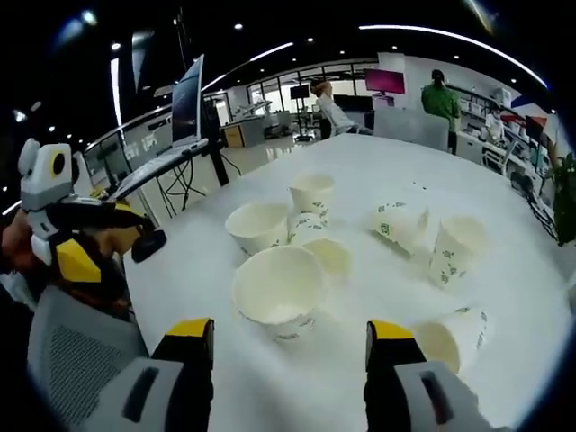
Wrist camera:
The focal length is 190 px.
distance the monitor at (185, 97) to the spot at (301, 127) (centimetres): 477.4
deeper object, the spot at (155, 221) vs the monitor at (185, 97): spot at (155, 221)
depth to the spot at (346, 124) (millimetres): 1612
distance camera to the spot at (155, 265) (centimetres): 29.3
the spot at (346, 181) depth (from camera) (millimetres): 446
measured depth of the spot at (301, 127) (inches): 176.3
